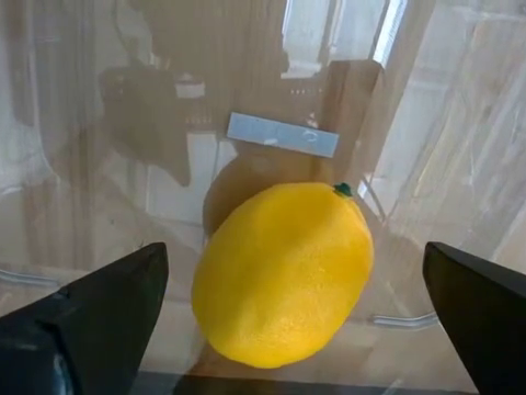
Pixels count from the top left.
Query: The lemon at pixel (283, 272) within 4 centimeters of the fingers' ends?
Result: Yes.
